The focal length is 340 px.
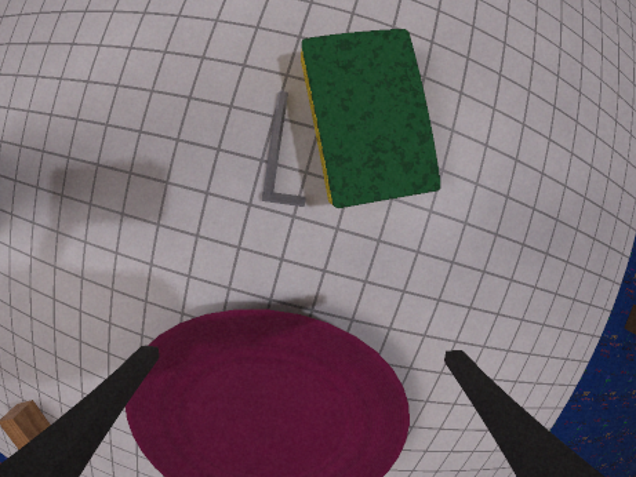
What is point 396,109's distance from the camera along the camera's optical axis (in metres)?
0.161

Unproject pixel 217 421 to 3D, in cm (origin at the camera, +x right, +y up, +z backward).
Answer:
(-7.4, -13.8, -21.8)

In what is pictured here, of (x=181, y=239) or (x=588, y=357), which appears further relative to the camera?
(x=588, y=357)

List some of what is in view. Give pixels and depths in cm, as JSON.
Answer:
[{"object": "sponge", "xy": [370, 116], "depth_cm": 16.1}, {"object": "block", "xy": [24, 422], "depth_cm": 18.8}, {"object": "hex key", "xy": [275, 159], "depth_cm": 18.7}, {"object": "plate", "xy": [269, 412], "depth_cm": 21.8}]

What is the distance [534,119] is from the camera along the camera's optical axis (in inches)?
7.75

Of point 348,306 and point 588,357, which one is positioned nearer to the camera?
point 348,306

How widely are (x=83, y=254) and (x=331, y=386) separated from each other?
0.197m

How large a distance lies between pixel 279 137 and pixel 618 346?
1.988 m

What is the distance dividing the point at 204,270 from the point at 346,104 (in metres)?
0.130

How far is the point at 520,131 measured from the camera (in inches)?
7.79

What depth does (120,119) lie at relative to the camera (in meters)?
0.180

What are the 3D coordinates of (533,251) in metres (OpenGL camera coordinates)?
(0.160, -0.010, -0.214)

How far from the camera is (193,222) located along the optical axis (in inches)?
7.68

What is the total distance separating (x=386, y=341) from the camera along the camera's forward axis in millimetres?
217

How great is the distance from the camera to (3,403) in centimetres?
21.2

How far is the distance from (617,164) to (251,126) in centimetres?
30.4

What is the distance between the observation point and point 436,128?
0.638 ft
